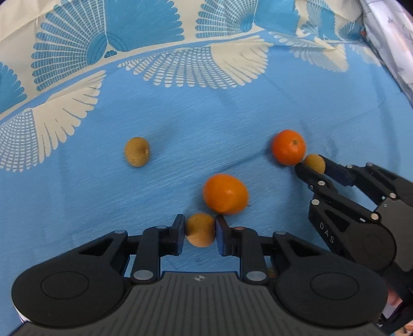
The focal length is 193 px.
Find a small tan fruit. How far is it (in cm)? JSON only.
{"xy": [200, 230], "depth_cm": 13.7}
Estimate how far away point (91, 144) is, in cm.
19.9
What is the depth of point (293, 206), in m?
0.175
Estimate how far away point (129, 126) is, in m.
0.210
